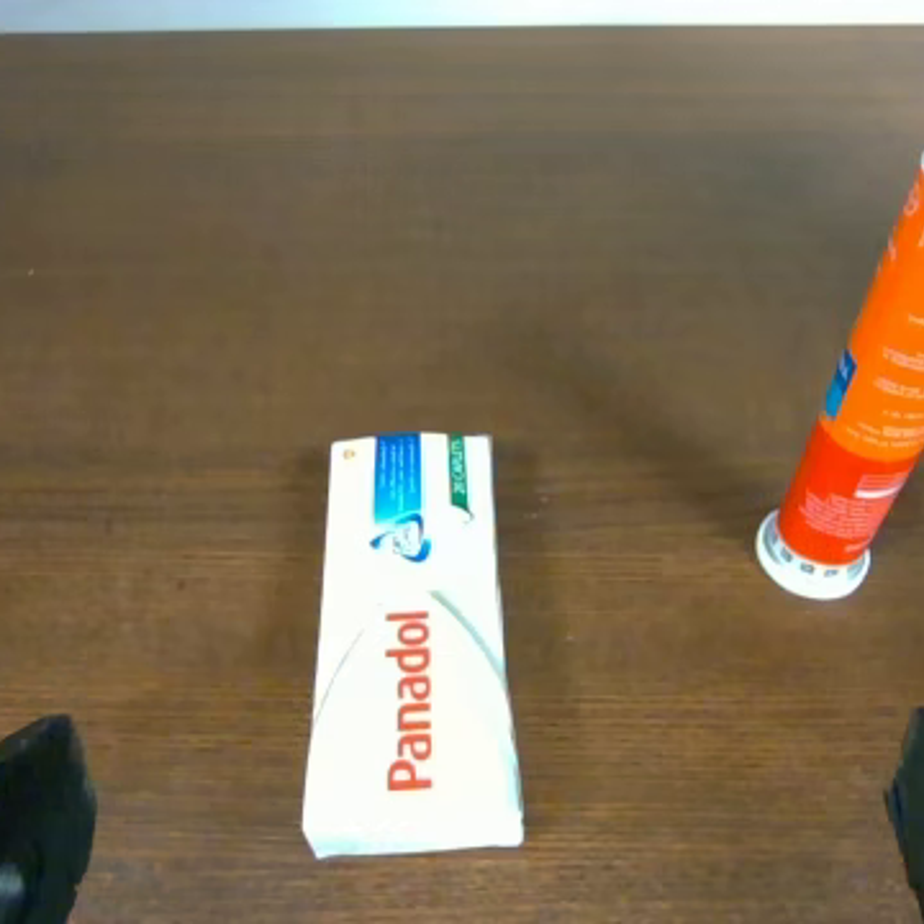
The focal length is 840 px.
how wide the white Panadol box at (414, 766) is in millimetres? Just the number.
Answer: 48
